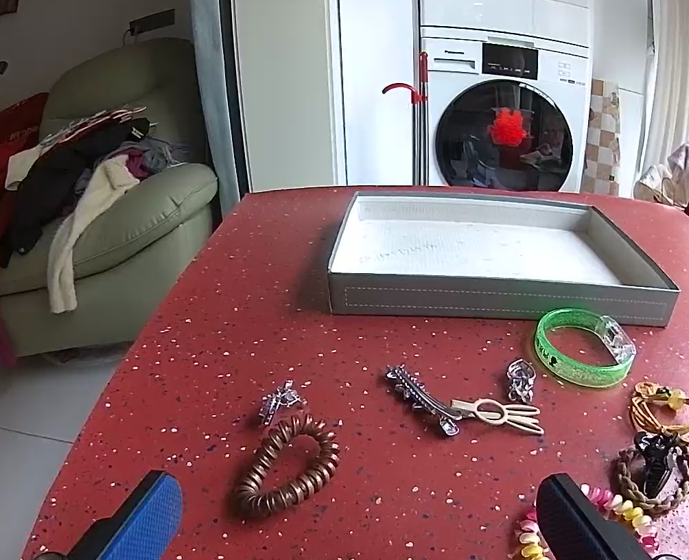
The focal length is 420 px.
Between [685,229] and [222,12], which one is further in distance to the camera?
[222,12]

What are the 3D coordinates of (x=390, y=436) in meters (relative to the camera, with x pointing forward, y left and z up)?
(0.213, -0.024, -0.082)

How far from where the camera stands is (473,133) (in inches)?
52.75

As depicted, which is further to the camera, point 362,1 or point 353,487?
point 362,1

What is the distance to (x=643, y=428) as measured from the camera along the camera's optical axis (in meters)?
0.191

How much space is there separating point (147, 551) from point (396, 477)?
0.138 meters

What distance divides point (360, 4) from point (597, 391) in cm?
140.6

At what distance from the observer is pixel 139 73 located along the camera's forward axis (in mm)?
1356

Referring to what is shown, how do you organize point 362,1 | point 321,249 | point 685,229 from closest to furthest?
point 321,249 < point 685,229 < point 362,1

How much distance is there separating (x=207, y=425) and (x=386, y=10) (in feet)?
4.639

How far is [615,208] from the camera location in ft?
1.829

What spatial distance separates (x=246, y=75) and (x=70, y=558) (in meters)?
1.219

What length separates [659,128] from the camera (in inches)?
42.72

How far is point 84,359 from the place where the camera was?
1.180 m

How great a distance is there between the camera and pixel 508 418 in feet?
0.691

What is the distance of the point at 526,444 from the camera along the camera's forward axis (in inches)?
7.83

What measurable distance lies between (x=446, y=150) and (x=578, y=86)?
546mm

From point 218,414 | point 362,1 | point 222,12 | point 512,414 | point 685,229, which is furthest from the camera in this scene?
point 362,1

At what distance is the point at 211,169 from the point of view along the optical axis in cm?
123.2

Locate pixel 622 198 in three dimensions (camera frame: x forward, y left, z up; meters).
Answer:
(0.607, -0.468, 0.160)

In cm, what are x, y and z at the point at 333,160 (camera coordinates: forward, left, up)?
(117.8, 3.1, 34.3)

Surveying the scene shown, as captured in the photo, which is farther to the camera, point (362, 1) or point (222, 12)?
point (362, 1)

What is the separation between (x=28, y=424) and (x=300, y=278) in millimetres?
1120
